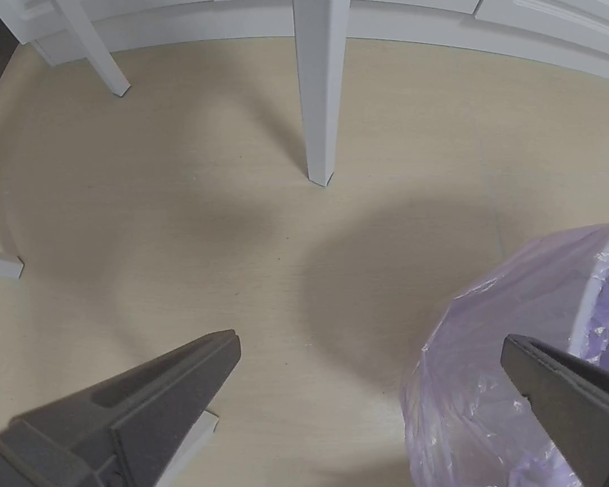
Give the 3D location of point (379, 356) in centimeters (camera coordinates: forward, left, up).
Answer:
(32.9, -8.3, -13.5)

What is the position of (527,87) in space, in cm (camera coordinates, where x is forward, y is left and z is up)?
(38.1, -40.3, 28.0)

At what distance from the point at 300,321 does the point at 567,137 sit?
53.8 cm

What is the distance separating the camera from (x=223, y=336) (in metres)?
0.103

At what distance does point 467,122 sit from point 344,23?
0.329 meters

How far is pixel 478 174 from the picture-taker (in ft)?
1.180

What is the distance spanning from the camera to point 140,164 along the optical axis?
390 mm

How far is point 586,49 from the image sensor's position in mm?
315

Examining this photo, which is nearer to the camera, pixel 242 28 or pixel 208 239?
pixel 208 239

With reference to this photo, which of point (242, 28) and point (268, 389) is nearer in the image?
point (268, 389)

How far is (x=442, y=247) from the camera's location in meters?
0.345

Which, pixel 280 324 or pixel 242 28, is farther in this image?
pixel 242 28

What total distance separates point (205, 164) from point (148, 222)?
0.107m

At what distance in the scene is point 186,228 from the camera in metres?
0.370

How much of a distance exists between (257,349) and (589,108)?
73.4 centimetres

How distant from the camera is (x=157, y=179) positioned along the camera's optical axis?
384 mm

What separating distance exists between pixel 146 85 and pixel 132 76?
4.5 cm

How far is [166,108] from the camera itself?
40.5 centimetres

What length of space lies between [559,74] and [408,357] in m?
0.623

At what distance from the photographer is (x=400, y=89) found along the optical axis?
39.0 cm

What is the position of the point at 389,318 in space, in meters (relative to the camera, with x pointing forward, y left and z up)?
(0.336, -0.097, -0.091)
